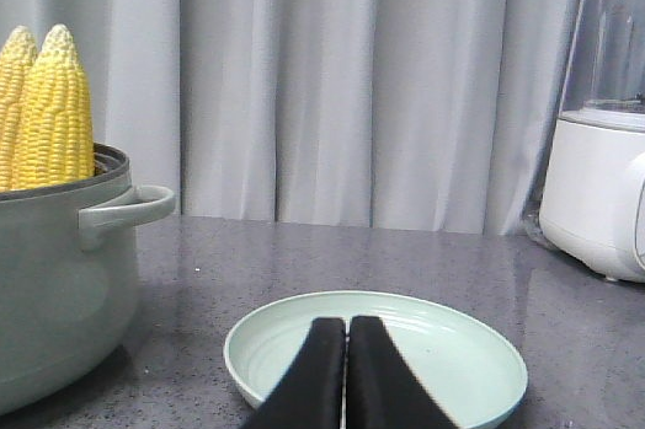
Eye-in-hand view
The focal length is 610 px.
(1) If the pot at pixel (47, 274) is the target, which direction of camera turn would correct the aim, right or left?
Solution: left
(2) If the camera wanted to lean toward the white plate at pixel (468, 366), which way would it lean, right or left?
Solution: right
